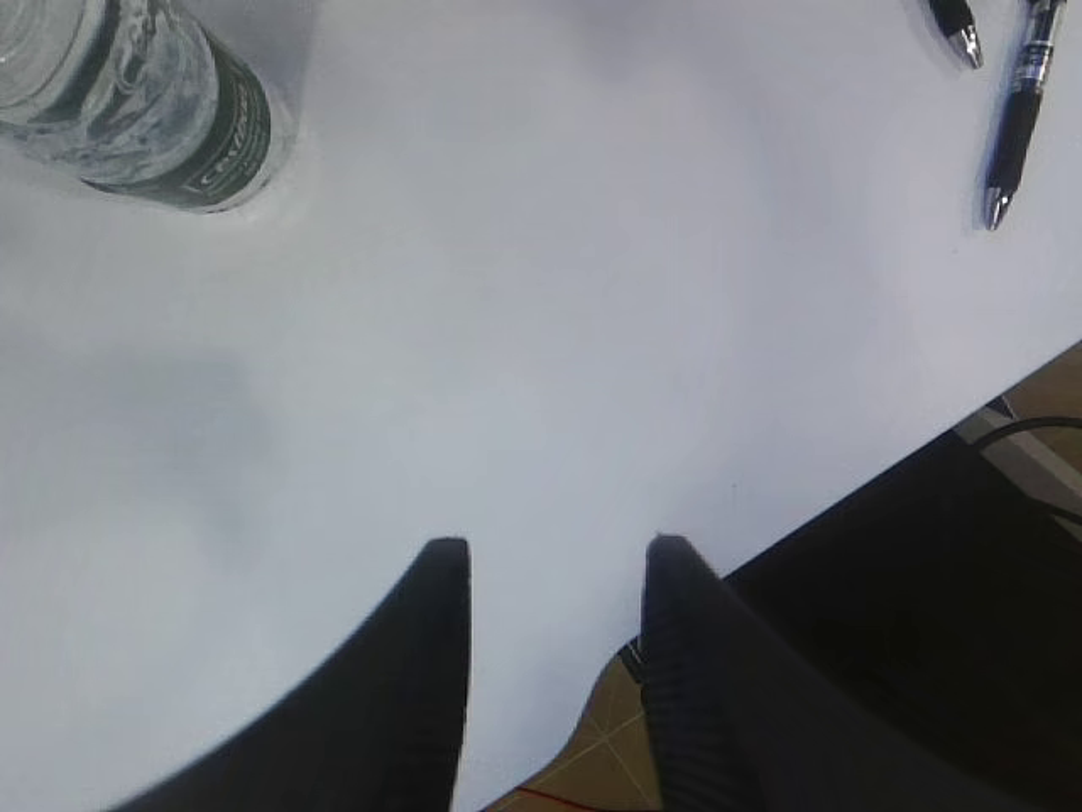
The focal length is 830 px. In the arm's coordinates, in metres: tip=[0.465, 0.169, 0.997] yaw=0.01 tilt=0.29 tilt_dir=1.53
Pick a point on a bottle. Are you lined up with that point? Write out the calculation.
Bottle: pixel (122, 93)
Spot straight below the gripper: (541, 408)
Error right in the image ≈ -0.108 m
Error up in the image ≈ 0.095 m
Image right, in the arm's axes = (cos(yaw), sin(yaw)) = (cos(0.01), sin(0.01)) = (1.000, 0.010)
Image up, in the arm's axes = (-sin(yaw), cos(yaw)) = (-0.010, 1.000)
Move = error right × image right + error up × image up = -0.108 × (1.000, 0.010) + 0.095 × (-0.010, 1.000) = (-0.109, 0.094) m
Target = tip + move = (0.465, 0.169) + (-0.109, 0.094) = (0.356, 0.263) m
Length of the move = √((-0.109)² + 0.094²) = 0.144 m
Lined up (within 0.02 m)? 0.144 ≥ 0.02, so no
